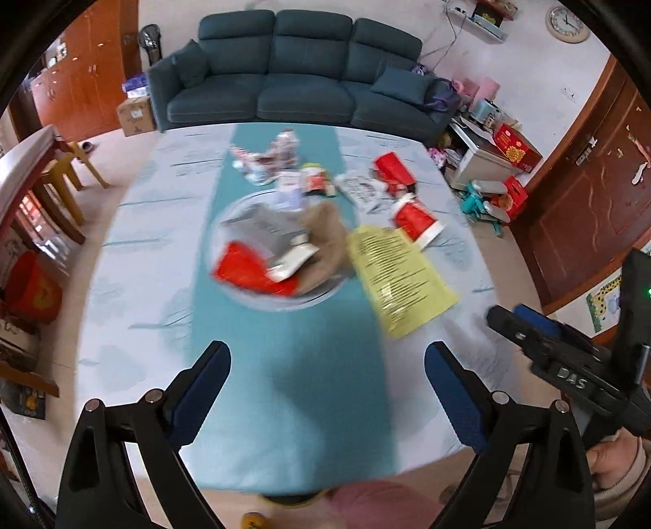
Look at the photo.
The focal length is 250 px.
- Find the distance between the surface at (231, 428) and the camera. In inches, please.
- Approximately 8.3 in.
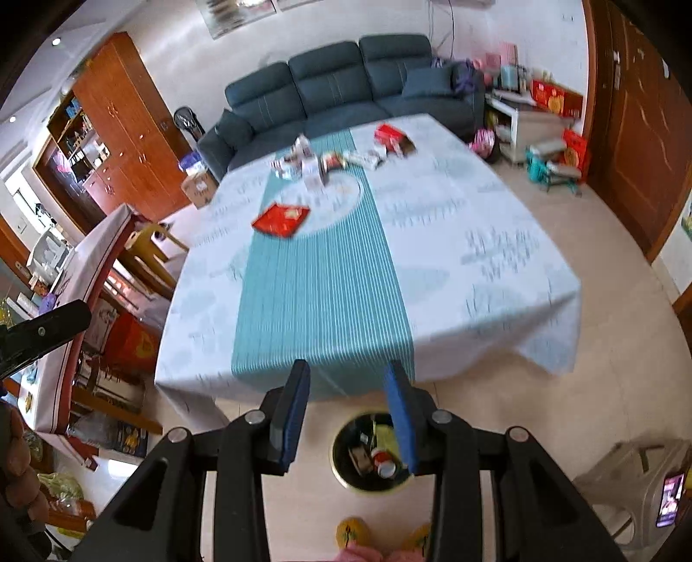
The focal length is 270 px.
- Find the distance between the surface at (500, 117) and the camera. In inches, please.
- Approximately 55.2 in.
